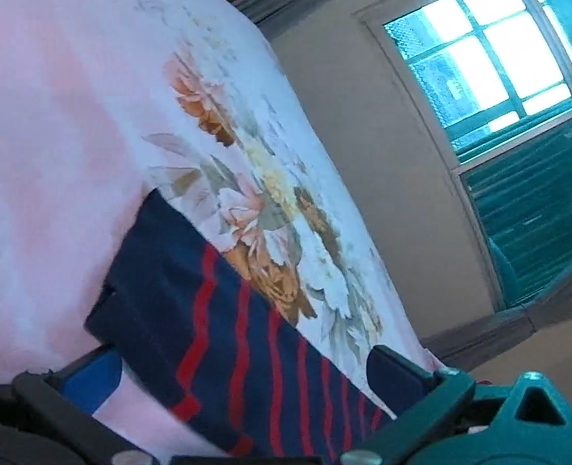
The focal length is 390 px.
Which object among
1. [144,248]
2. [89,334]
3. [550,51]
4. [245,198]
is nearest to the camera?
[89,334]

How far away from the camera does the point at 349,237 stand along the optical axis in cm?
70.4

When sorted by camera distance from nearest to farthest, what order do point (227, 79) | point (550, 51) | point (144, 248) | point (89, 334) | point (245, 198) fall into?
point (89, 334) < point (144, 248) < point (245, 198) < point (227, 79) < point (550, 51)

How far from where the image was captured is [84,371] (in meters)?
0.096

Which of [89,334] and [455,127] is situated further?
[455,127]

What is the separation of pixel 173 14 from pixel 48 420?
41.2cm

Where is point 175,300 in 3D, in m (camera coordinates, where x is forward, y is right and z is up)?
(0.165, -0.048, -0.030)

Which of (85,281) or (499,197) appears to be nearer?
(85,281)

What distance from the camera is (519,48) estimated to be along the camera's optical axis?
5.185 ft

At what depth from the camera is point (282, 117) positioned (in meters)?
0.673

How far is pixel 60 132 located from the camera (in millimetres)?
137

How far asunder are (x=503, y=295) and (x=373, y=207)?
85.2 centimetres

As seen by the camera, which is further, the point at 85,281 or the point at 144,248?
the point at 144,248

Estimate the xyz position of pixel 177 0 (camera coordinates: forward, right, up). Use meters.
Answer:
(0.394, -0.122, 0.282)

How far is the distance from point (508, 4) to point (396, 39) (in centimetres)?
69.6

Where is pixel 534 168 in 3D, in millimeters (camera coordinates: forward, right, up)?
(1716, 1309, 352)

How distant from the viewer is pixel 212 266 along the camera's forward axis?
20.8cm

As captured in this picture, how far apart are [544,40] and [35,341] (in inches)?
90.57

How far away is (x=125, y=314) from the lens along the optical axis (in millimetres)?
132

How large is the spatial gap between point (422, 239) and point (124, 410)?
5.915 feet

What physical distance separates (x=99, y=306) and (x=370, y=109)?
1.733 m

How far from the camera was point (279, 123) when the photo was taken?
59.6 centimetres

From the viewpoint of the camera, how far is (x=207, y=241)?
21.5 centimetres
